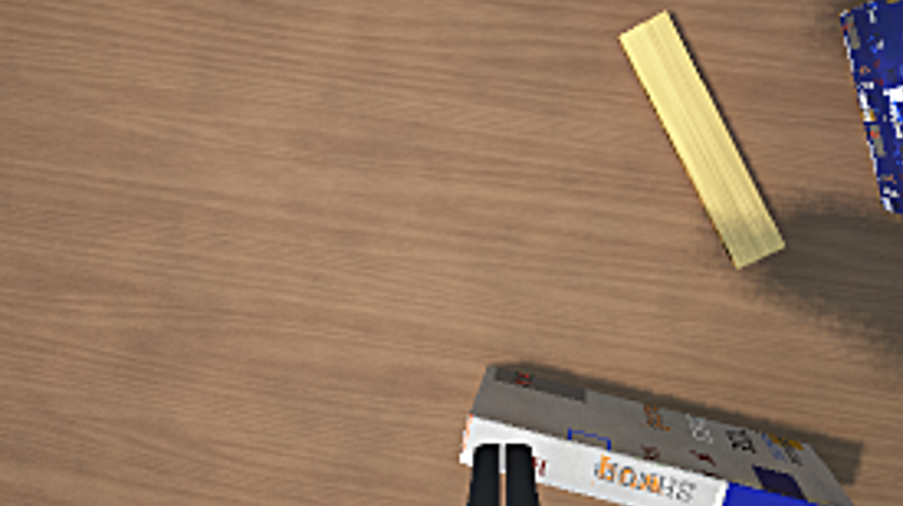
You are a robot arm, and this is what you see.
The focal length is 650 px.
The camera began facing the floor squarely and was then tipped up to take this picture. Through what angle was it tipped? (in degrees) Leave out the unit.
16
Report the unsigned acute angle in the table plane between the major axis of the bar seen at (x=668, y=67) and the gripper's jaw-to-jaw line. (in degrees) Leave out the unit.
62
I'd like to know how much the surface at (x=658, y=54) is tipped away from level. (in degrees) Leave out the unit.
0
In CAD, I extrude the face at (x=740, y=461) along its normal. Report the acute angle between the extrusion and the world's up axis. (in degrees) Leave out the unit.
90
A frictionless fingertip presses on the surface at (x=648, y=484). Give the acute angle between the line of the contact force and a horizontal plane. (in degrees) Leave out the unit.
90
